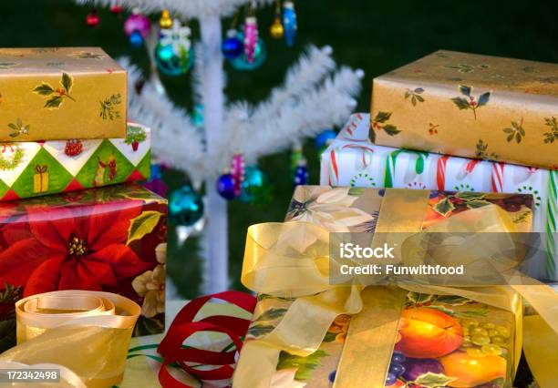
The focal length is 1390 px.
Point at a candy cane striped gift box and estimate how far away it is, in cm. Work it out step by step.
Position in the image: (442, 177)
Opposite edges: (331, 144), (555, 215)
Apparent span = sqrt((555 - 331)^2 + (215 - 144)^2) = 235 px
Physical span ≈ 24.0 cm
Distance = focal length * physical span / apparent span = 1390 * 24.0 / 235 = 142.0 cm
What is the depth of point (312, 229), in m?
1.325
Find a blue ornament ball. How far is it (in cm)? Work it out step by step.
Position in the image: (185, 206)
Opposite edges: (182, 187), (189, 225)
Apparent span = sqrt((189 - 182)^2 + (225 - 187)^2) = 39 px
Physical span ≈ 5.1 cm
Distance = focal length * physical span / apparent span = 1390 * 5.1 / 39 = 181.8 cm
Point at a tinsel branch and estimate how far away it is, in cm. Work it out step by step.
Position in the image: (288, 118)
Opposite edges: (221, 148), (359, 87)
Apparent span = sqrt((359 - 221)^2 + (148 - 87)^2) = 151 px
Physical span ≈ 19.6 cm
Distance = focal length * physical span / apparent span = 1390 * 19.6 / 151 = 180.4 cm
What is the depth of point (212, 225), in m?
1.900
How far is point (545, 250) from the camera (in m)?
1.399
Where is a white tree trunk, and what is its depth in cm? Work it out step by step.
Position in the image: (213, 132)
Opposite edges: (211, 17), (216, 291)
Apparent span = sqrt((216 - 211)^2 + (291 - 17)^2) = 274 px
Physical span ≈ 36.3 cm
Distance = focal length * physical span / apparent span = 1390 * 36.3 / 274 = 184.1 cm
